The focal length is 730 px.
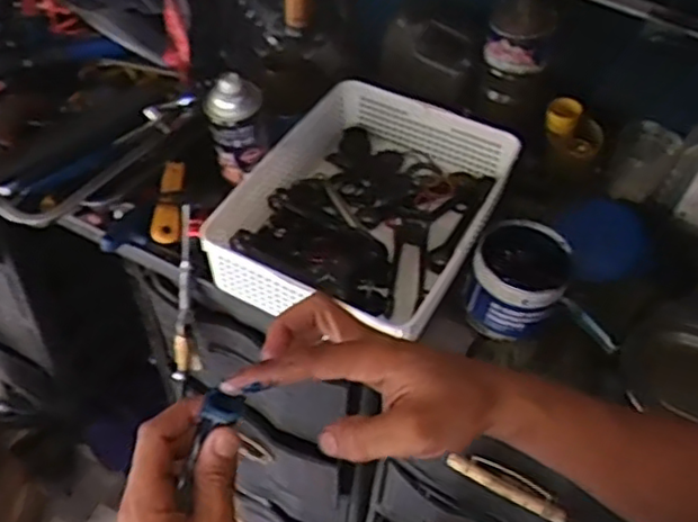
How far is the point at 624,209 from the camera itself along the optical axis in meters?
0.883

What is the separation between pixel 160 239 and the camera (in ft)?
2.781

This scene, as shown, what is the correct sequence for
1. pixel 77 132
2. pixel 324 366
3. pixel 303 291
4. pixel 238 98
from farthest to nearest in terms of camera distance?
pixel 77 132, pixel 238 98, pixel 303 291, pixel 324 366

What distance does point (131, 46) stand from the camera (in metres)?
0.917

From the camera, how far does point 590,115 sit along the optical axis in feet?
2.928

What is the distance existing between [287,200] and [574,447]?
0.476 m

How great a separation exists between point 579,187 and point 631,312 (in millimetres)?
199

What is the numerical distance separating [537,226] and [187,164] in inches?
17.68

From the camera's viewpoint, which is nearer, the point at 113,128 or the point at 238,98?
the point at 238,98

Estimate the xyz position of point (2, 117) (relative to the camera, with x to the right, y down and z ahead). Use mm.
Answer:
(-398, -165, 844)

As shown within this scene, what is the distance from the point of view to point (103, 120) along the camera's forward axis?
0.904m

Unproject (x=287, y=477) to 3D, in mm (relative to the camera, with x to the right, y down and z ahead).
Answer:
(-93, 328, 1111)

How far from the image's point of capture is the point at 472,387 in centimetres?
43.1

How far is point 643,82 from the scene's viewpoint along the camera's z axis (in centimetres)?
84.0

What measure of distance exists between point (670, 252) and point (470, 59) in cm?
33.5

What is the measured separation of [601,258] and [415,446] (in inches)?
21.40

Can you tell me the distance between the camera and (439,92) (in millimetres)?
921

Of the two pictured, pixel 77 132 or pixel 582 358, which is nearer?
pixel 582 358

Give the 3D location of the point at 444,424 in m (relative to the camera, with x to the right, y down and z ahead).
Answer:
(0.054, 0.093, 0.415)

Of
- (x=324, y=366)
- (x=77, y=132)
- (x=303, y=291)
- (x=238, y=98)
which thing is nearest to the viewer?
(x=324, y=366)

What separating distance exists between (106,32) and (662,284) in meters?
0.751

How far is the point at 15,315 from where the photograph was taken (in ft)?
4.356

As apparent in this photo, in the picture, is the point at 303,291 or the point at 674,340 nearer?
the point at 303,291
